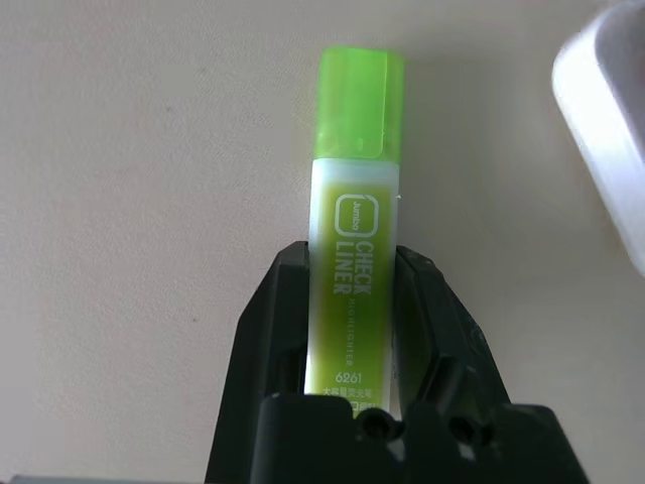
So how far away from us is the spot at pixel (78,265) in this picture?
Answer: The distance between the lens and the spot at pixel (78,265) is 0.121m.
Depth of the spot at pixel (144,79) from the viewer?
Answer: Seen from the camera, the spot at pixel (144,79) lies at a depth of 0.120m.
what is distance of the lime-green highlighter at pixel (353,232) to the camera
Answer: The depth of the lime-green highlighter at pixel (353,232) is 0.105m.
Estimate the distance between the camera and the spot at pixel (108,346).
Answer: From the lens, the spot at pixel (108,346) is about 0.119m away.
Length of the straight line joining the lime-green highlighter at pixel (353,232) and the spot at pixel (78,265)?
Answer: In the real scene, the lime-green highlighter at pixel (353,232) and the spot at pixel (78,265) are separated by 0.085m, point to point.
